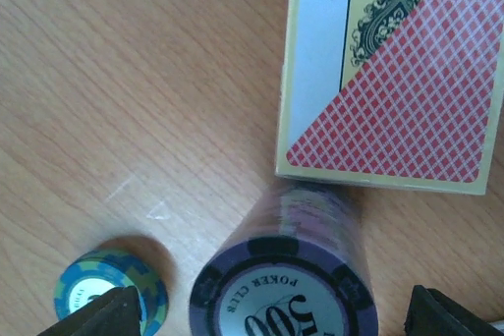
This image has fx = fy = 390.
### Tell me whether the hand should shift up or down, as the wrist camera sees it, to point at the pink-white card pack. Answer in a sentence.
In this camera frame, the fingers aim at the pink-white card pack once they move up.

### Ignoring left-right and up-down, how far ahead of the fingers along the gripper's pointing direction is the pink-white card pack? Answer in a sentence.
The forward offset of the pink-white card pack from the gripper's fingertips along the approach axis is 43 mm.

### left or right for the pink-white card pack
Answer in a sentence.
To center on the pink-white card pack, the arm must translate right.

